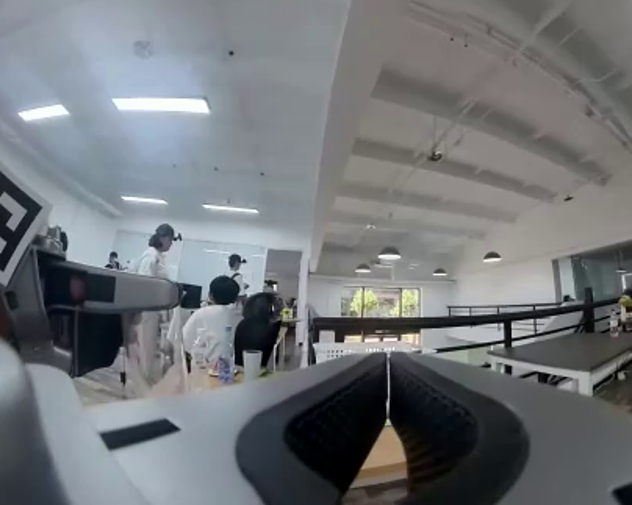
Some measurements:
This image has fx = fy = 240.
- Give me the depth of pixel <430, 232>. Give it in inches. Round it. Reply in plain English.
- The range from the camera to pixel <430, 232> is 238 inches.
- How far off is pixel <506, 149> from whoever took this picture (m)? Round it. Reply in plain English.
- The distance between the lens and pixel <506, 149> is 2.91 meters.
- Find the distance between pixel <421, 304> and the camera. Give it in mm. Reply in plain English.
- The distance from the camera to pixel <421, 304> is 6037 millimeters.
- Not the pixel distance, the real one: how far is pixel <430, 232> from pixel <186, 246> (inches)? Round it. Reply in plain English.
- The distance from pixel <430, 232> to pixel <186, 246> is 248 inches.
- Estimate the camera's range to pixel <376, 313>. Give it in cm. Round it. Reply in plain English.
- The camera sees pixel <376, 313> at a depth of 618 centimeters.
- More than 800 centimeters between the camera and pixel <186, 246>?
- Nope.
